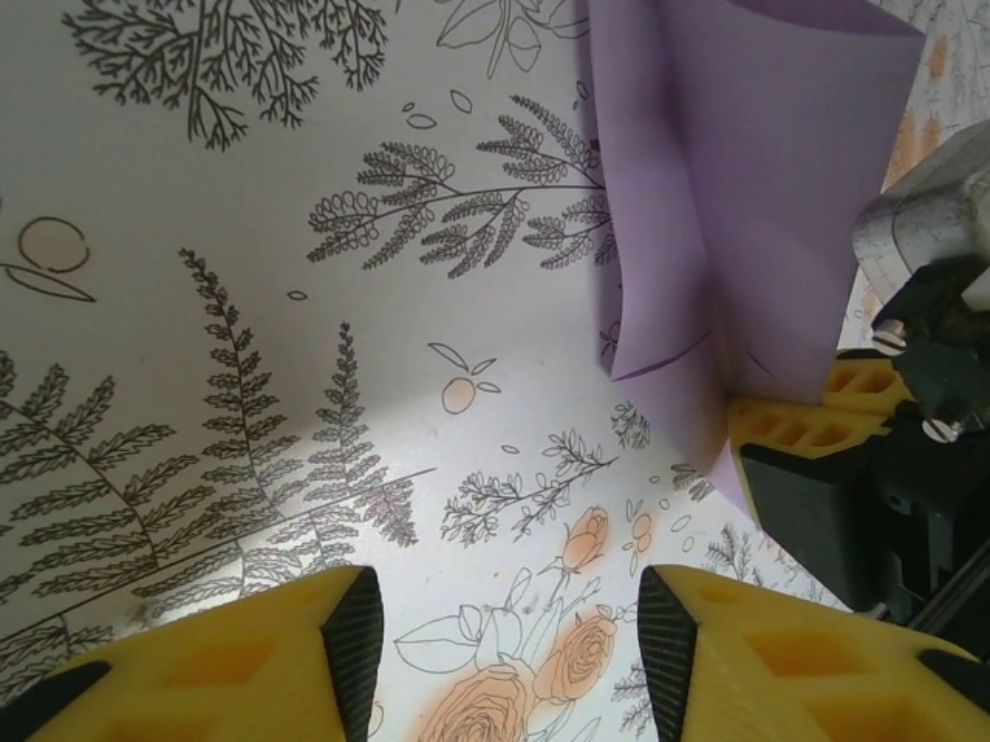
Getting the TCP in line with the creased lilac paper seen at column 751, row 112 takes 53mm right and 66mm up.
